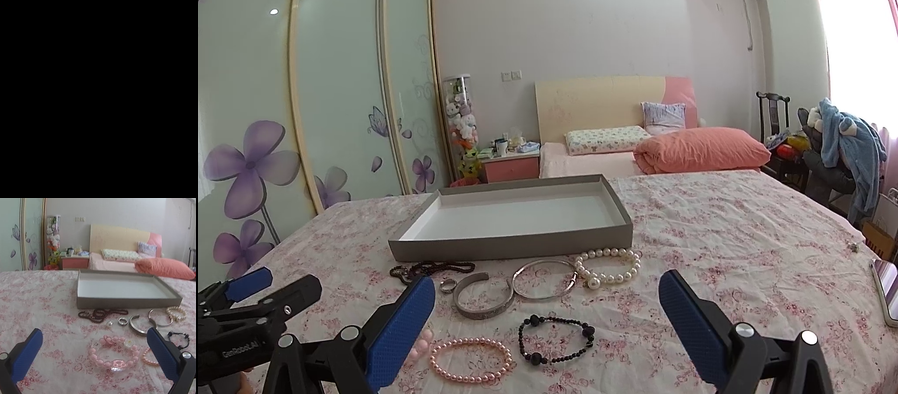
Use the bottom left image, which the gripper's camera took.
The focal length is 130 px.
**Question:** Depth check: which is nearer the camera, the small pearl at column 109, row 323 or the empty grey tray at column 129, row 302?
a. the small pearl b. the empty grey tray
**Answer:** a

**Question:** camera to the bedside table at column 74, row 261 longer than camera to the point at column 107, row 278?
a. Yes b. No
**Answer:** a

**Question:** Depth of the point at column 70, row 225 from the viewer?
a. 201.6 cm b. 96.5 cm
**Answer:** a

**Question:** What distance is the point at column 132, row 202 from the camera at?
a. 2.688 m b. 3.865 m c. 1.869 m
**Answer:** c

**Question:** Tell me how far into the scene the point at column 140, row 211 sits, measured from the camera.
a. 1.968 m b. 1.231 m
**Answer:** a

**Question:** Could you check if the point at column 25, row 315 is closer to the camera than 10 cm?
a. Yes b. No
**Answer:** b

